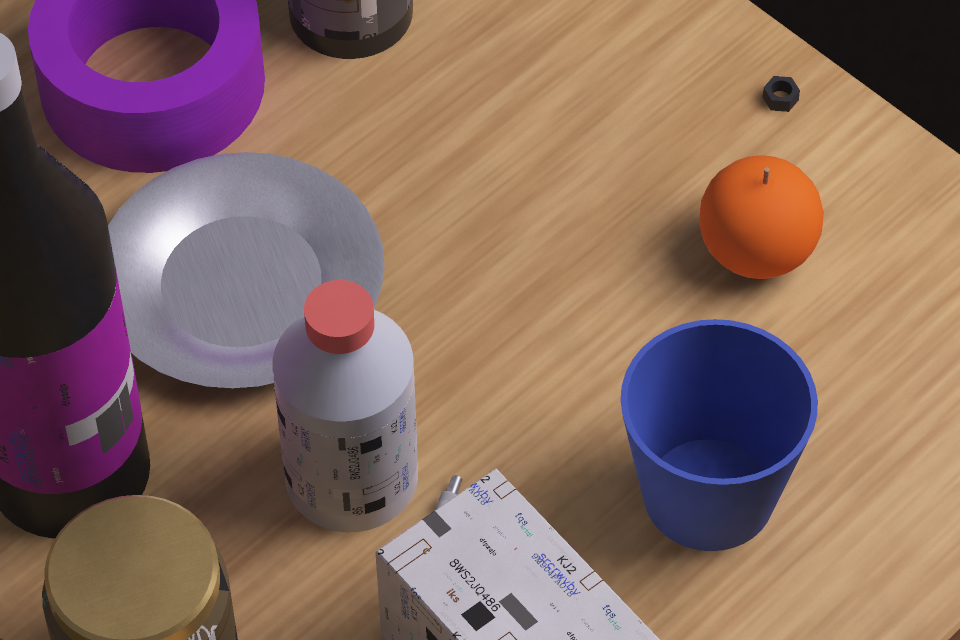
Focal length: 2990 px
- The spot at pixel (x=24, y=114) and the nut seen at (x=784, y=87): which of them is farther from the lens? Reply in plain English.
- The nut seen at (x=784, y=87) is more distant.
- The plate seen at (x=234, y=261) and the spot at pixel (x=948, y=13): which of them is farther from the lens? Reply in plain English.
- The spot at pixel (x=948, y=13) is more distant.
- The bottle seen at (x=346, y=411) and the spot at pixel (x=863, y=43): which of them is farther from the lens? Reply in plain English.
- The spot at pixel (x=863, y=43) is more distant.
